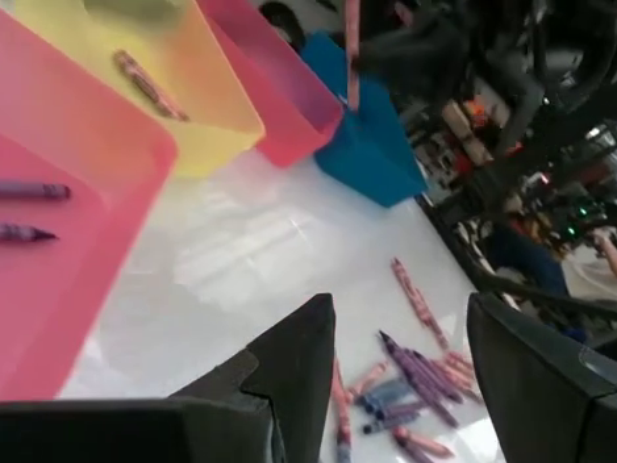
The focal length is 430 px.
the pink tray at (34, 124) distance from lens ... 25.6 centimeters
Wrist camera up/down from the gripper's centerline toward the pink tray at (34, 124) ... Up
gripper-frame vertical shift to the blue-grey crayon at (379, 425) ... 22.6 centimeters down
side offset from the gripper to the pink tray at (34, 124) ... 20.9 centimeters to the left
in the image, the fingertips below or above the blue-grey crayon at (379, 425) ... Above
